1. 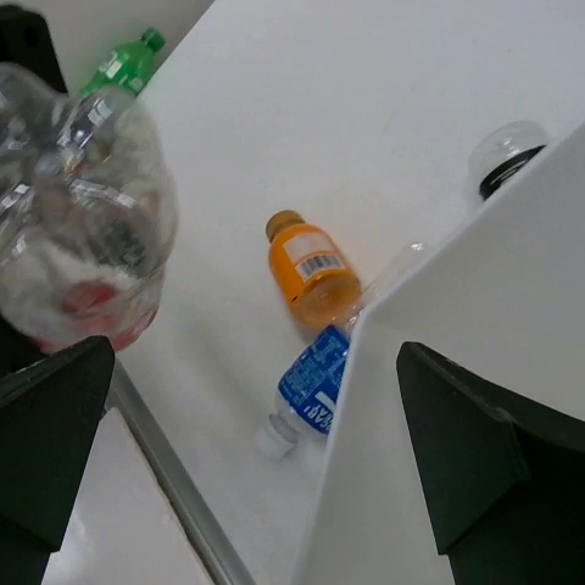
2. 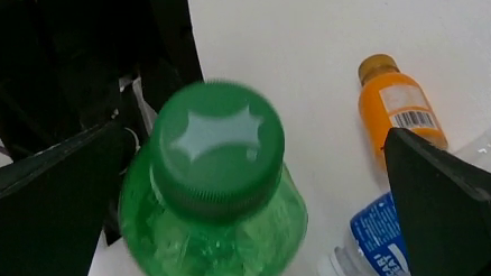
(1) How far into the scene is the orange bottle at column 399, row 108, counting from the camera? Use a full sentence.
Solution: The orange bottle at column 399, row 108 is at a depth of 385 mm.
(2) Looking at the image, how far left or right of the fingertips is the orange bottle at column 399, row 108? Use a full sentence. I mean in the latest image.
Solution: With respect to the gripper tips, the lateral displacement of the orange bottle at column 399, row 108 is 118 mm right.
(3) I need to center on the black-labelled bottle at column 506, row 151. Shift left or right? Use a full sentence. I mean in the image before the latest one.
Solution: To reach the black-labelled bottle at column 506, row 151, the hand has to go right.
